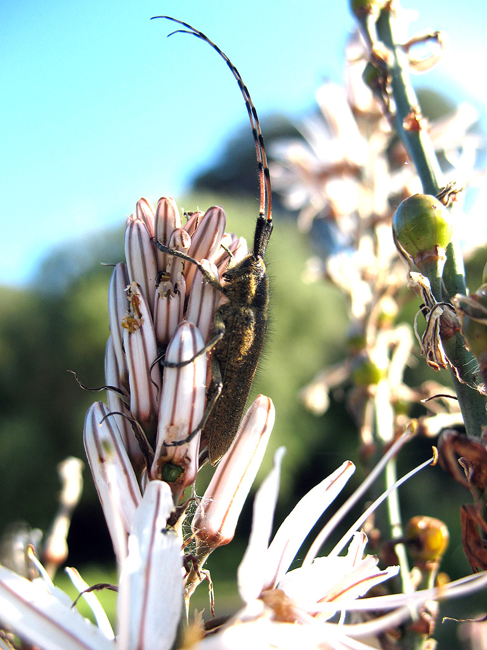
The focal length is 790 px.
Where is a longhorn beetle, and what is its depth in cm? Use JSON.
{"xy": [238, 305], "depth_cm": 7.2}
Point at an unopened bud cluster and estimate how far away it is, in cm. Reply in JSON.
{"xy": [167, 377], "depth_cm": 6.5}
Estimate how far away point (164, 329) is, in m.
0.07
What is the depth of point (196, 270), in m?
0.07
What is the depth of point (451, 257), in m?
0.06
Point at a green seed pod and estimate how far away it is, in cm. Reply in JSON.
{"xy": [423, 227], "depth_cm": 6.2}
